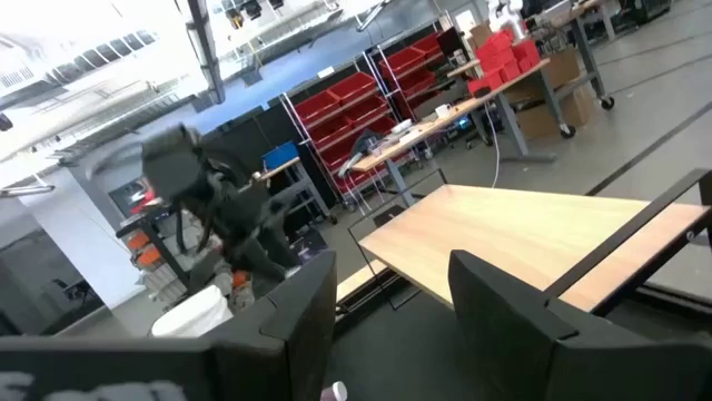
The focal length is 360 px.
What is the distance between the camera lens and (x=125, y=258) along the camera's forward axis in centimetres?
473.3

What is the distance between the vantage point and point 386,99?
4.55 m

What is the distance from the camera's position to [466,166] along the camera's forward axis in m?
3.92

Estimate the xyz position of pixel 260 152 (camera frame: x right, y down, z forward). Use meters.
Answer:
(-1.152, -0.603, 4.294)

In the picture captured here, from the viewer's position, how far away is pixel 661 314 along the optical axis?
38.8 centimetres

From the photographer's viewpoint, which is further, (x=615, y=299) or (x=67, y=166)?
(x=67, y=166)

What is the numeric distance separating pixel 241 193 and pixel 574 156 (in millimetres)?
3050

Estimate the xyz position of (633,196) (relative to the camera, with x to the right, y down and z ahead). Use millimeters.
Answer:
(1549, -34, 2004)

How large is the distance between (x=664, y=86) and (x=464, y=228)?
3874 millimetres

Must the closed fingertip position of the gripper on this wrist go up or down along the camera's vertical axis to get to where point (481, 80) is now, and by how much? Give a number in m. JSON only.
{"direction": "up", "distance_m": 0.998}

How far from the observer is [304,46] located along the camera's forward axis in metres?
4.77

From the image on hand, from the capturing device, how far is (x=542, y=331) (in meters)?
0.06

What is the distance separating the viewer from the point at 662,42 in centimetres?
424.9

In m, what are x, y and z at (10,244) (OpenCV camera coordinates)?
(-4.190, 0.503, 4.316)

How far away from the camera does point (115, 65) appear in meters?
3.40

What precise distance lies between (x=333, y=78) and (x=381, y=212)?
6.319 ft

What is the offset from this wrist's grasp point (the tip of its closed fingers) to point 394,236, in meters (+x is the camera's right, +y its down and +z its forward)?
(0.047, 0.035, 0.456)

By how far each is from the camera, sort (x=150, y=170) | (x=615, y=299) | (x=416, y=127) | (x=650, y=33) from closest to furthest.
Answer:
1. (x=615, y=299)
2. (x=150, y=170)
3. (x=416, y=127)
4. (x=650, y=33)

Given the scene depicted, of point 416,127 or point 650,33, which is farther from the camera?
point 650,33

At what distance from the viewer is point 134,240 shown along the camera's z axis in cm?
235.0

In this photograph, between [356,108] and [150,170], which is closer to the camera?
[150,170]

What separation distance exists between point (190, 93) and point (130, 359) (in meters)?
5.01

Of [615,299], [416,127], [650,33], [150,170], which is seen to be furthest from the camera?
[650,33]

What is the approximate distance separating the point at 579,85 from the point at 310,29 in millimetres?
3151

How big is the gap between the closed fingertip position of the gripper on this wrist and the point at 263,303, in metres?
0.05

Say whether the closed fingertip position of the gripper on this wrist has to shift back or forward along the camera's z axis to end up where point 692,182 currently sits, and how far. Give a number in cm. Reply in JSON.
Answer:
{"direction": "forward", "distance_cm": 16.4}

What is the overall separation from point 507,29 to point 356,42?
236.6 cm
